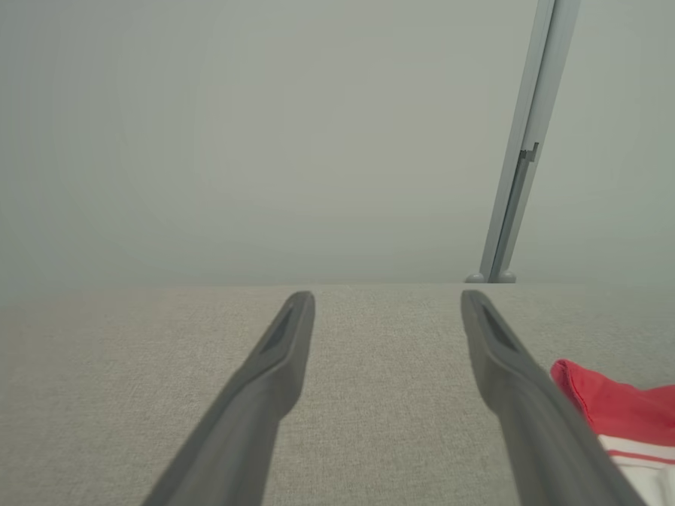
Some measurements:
camera range gap pixel (168, 233) over pixel (661, 305) ... 29.3 cm
pixel (16, 85) distance from viewpoint ... 58.4 cm
depth offset pixel (202, 64) relative to pixel (500, 360) ... 51.4 cm
pixel (647, 30) distance from lens ... 58.3 cm
